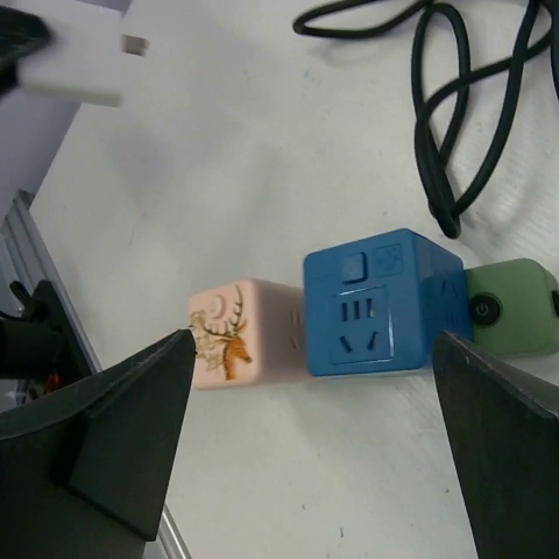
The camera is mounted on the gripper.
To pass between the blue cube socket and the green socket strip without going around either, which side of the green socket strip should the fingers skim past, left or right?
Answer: left
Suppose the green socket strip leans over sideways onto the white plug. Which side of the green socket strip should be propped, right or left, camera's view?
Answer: left
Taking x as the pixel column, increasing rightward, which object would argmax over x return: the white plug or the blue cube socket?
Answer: the blue cube socket
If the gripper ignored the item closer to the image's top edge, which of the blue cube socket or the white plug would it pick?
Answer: the blue cube socket
